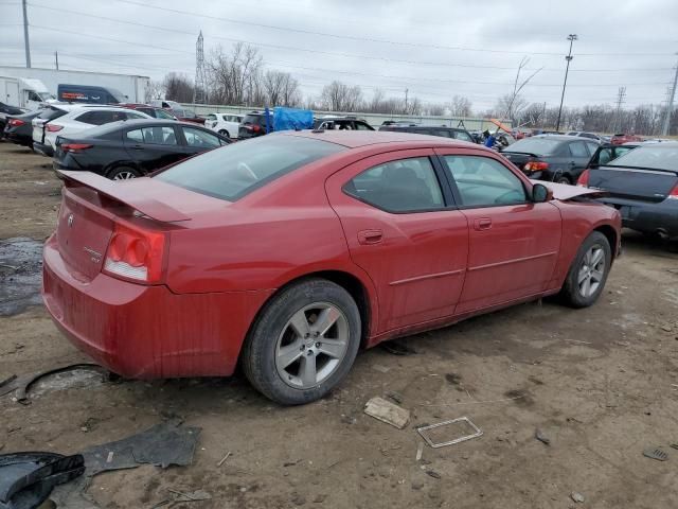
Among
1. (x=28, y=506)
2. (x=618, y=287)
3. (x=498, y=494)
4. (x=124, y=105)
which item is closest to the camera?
(x=28, y=506)

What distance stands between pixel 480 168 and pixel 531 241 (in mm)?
686

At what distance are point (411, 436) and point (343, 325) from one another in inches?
28.3

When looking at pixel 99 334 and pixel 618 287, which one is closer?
pixel 99 334

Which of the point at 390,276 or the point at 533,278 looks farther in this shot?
the point at 533,278

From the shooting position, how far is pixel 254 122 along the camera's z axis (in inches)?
913

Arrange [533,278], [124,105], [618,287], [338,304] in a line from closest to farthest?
[338,304] → [533,278] → [618,287] → [124,105]

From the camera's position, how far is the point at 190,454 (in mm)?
2689

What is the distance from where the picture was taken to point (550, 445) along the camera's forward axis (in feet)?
9.66

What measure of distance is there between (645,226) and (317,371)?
5.70 metres

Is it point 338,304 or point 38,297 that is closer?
point 338,304

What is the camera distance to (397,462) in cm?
272

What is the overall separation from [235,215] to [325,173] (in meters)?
0.66

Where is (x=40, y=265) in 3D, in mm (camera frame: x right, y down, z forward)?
(-2978, 111, 5527)

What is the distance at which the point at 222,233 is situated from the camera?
2697 mm

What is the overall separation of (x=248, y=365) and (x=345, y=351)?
24.5 inches

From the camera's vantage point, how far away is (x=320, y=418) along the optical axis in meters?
3.08

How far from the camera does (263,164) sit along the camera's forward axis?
11.2ft

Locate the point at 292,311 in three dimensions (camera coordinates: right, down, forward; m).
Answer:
(-0.24, 0.30, 2.94)

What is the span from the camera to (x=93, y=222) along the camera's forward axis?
9.30 ft

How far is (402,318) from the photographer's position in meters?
3.54

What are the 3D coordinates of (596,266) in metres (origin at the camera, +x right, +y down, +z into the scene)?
(2.40, 0.11, 5.15)

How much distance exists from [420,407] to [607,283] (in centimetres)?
380
